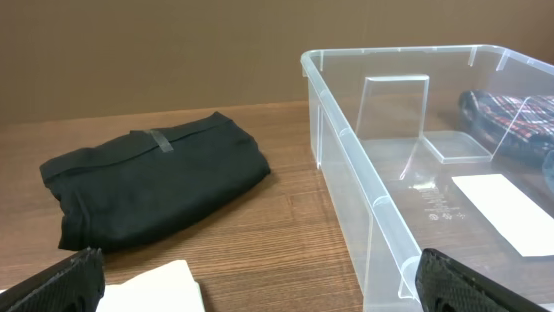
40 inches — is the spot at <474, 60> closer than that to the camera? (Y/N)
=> Y
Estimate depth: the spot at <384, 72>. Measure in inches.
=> 17.6 inches
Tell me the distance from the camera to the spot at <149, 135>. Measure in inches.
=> 16.2 inches
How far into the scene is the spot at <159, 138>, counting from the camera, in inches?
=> 16.0 inches
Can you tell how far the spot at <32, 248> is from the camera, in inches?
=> 12.7 inches
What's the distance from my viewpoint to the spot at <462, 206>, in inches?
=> 14.6 inches
